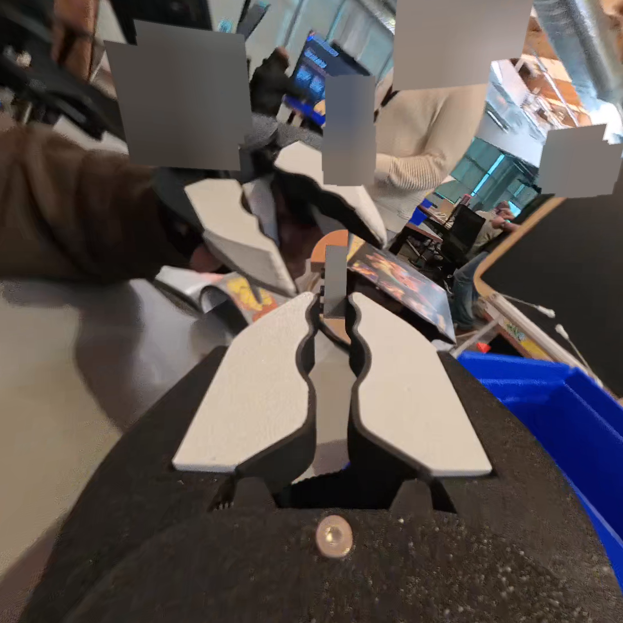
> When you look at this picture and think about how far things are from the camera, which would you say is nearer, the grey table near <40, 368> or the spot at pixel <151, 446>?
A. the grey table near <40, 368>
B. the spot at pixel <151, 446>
B.
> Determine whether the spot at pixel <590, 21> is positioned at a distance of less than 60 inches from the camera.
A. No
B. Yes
A.
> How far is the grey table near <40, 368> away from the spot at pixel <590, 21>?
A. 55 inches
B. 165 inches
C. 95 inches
B.
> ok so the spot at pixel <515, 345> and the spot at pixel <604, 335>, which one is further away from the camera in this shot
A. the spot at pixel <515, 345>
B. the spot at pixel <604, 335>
A.
